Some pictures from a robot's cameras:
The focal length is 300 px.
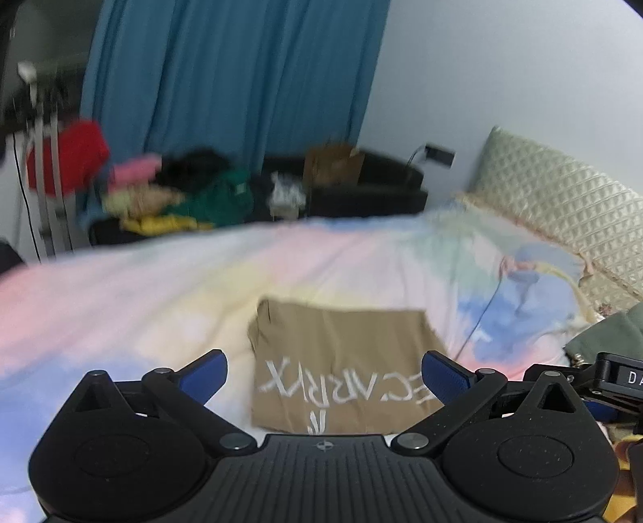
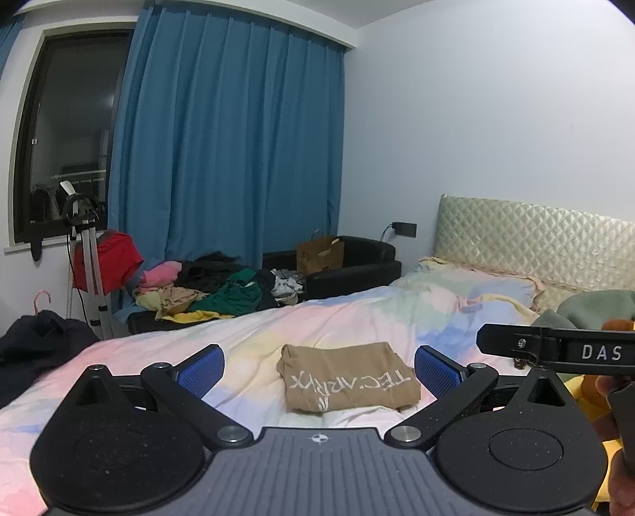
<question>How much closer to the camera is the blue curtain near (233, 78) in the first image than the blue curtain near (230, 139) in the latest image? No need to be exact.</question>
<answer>38 centimeters</answer>
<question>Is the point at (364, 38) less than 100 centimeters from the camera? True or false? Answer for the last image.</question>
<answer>false</answer>
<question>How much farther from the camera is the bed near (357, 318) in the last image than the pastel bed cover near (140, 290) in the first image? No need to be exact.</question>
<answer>50 centimeters</answer>
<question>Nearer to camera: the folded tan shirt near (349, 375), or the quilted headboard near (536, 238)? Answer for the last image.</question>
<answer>the folded tan shirt</answer>
